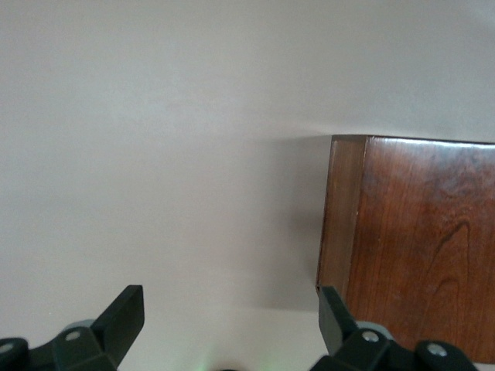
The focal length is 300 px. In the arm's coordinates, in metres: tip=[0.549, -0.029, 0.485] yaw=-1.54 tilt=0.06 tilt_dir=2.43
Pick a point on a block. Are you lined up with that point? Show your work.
Block: at (407, 250)
Where the gripper would land: (255, 187)
Offset right in the picture ~ 0.232 m
Offset up in the picture ~ -0.072 m
Picture right, in the arm's axes = (cos(yaw), sin(yaw)) = (cos(-1.54), sin(-1.54)) = (0.031, -1.000)
Picture up, in the arm's axes = (-sin(yaw), cos(yaw)) = (1.000, 0.031)
Move = offset right * picture right + offset up * picture up = 0.232 * (0.031, -1.000) + (-0.072) * (1.000, 0.031) = (-0.065, -0.234) m
Target = tip + move = (0.549, -0.029) + (-0.065, -0.234) = (0.484, -0.263) m
Length of the move = sqrt((-0.065)**2 + (-0.234)**2) = 0.243 m
Lined up (within 0.02 m)? 0.243 >= 0.02, so no
